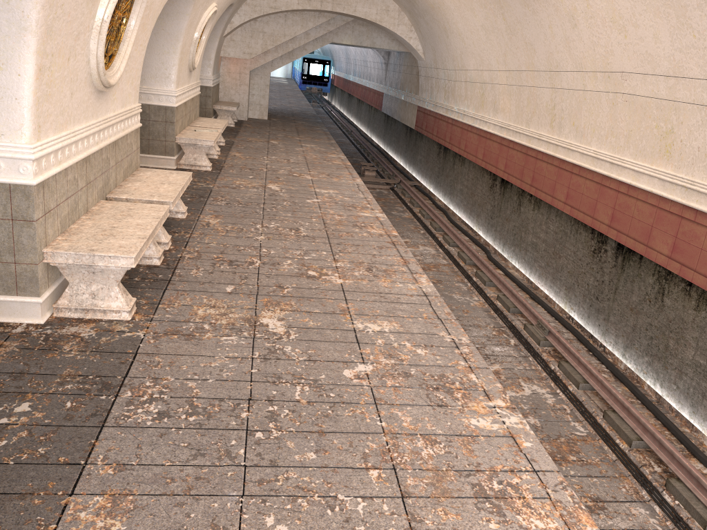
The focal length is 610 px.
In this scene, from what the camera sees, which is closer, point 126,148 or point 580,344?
point 126,148

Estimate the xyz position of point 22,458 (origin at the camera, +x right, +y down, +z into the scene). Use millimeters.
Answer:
(-1569, 918, 2902)

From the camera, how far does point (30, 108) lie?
381 cm

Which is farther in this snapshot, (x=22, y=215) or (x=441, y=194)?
(x=441, y=194)

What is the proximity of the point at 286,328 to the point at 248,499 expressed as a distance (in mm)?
1897

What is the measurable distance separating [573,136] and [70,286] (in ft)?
21.9

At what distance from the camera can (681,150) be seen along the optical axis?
20.1 feet

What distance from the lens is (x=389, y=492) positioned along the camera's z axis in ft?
9.72

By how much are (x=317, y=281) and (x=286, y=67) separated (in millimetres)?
49424

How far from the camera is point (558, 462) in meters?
5.32

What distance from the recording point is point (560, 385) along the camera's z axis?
259 inches

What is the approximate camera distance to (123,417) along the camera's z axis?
3298 millimetres

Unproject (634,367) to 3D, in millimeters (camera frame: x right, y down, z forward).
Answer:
(3148, 1150, 6867)

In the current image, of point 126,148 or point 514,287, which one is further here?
point 514,287

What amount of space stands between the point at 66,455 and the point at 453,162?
39.7 feet

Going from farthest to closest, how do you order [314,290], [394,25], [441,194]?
[394,25]
[441,194]
[314,290]

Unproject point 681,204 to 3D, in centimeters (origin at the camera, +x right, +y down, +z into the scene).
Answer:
(327, -60, 611)

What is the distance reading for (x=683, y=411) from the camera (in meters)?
6.04

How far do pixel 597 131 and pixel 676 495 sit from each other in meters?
4.58

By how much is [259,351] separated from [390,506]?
165 centimetres

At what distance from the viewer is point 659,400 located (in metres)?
6.31

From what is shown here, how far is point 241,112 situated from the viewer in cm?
1758

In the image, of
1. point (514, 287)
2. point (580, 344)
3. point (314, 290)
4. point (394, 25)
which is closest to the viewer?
point (314, 290)
